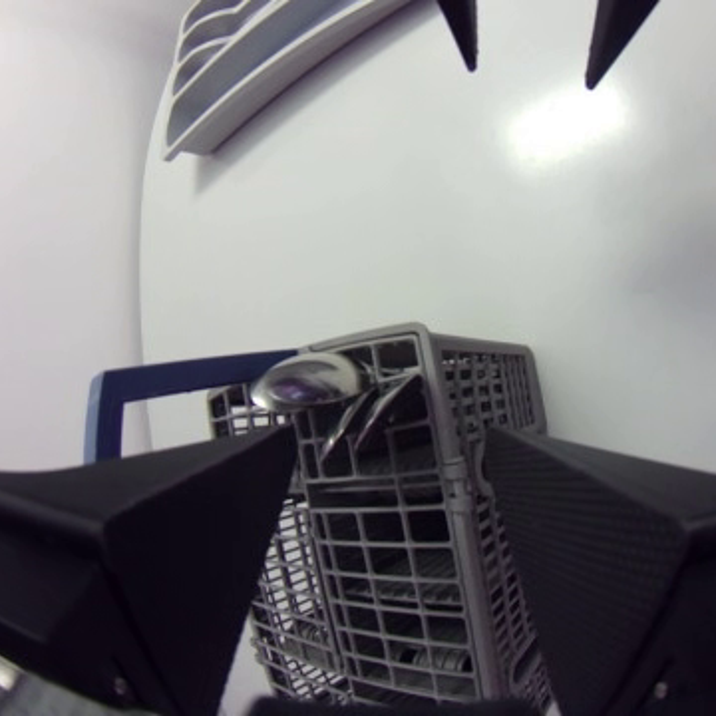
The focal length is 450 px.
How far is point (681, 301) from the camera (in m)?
0.20
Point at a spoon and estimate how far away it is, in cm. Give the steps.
Pixel: (305, 378)
Edge pixels: (251, 392), (362, 369)
Apparent span = √((362 - 251)² + (392 - 369)²) = 113 px
Physical span ≈ 4.1 cm
Depth = focal length · physical span / apparent span = 450 · 4.1 / 113 = 16.3 cm
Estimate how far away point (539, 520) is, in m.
0.08
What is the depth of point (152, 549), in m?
0.05
